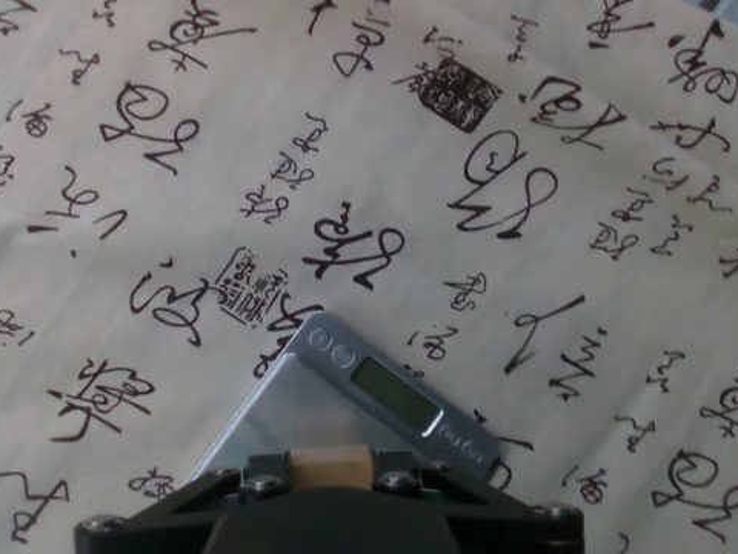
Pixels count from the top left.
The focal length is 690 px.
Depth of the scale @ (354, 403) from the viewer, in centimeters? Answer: About 30.9cm
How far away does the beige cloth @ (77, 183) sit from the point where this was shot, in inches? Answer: About 12.2in
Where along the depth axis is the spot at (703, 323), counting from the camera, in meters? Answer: About 0.330m
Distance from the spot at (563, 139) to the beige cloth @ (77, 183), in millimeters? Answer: About 219mm
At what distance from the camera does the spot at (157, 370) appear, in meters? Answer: About 0.313m
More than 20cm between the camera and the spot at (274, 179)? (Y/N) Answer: Y
